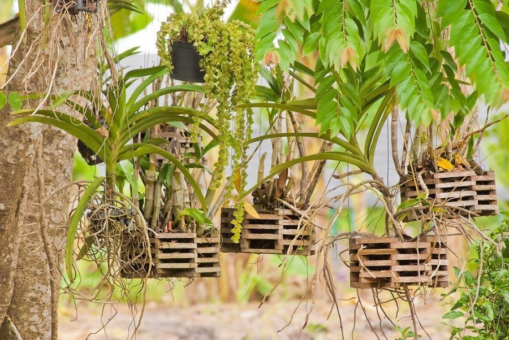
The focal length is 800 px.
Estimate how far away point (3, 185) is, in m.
2.36
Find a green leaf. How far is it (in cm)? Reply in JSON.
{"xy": [75, 223], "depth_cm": 193.2}
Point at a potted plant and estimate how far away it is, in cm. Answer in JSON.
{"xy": [281, 192], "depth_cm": 228.2}
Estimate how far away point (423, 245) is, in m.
2.00
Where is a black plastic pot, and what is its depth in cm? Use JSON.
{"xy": [186, 62], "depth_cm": 214.5}
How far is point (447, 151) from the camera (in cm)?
218.4
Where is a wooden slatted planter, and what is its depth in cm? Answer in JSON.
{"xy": [397, 262], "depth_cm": 198.9}
